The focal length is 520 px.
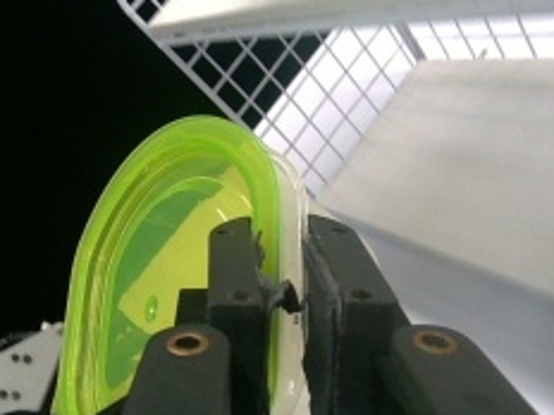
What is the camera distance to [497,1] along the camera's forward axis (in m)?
0.130

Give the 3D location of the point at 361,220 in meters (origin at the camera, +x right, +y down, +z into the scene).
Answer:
(0.060, 0.010, 0.379)

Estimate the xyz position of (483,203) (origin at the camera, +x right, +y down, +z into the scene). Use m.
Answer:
(0.122, -0.002, 0.321)

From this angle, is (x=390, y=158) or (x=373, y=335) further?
(x=390, y=158)

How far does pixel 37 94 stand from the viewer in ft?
3.423

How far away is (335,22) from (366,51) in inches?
13.60

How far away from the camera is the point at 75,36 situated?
1.057 metres

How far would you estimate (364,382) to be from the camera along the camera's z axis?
0.081m

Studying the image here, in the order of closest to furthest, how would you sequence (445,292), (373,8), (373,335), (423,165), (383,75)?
(373,335) < (373,8) < (445,292) < (423,165) < (383,75)

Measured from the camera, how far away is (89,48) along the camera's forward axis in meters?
1.078

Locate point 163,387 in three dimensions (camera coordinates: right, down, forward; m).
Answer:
(-0.015, 0.023, 0.065)

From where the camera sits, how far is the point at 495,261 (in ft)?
0.966

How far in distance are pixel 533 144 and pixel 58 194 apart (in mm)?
1013

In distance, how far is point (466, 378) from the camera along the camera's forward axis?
0.067 metres

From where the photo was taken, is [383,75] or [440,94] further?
[383,75]

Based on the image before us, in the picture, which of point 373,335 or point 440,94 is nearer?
point 373,335

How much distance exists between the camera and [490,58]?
15.57 inches

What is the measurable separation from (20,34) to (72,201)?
359 millimetres

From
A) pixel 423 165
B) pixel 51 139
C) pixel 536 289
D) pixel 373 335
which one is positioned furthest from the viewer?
pixel 51 139

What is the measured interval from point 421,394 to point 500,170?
293 mm

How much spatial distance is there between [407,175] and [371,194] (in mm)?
29

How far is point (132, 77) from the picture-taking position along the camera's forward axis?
1140mm

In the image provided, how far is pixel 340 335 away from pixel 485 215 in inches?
10.27
